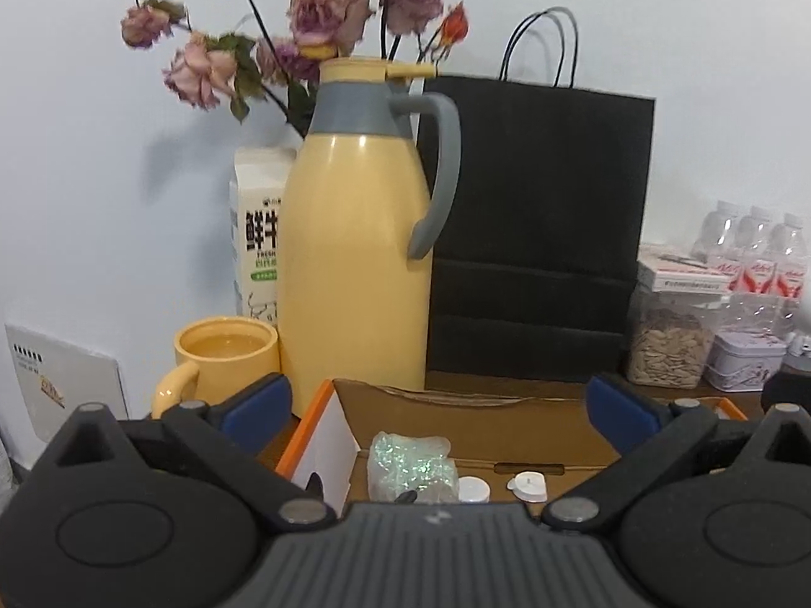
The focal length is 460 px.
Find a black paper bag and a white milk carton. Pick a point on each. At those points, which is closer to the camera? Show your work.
Black paper bag: pixel (534, 252), depth ≈ 49.5 cm
White milk carton: pixel (255, 188), depth ≈ 43.3 cm
Depths: 43.3 < 49.5
Closer to the camera: white milk carton
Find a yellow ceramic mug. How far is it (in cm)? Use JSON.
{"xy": [214, 344], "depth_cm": 39.7}
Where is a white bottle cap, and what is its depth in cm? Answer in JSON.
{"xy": [472, 489], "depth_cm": 30.8}
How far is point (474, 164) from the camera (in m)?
0.486
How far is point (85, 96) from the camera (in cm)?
60.1
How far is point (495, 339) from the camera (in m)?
0.513
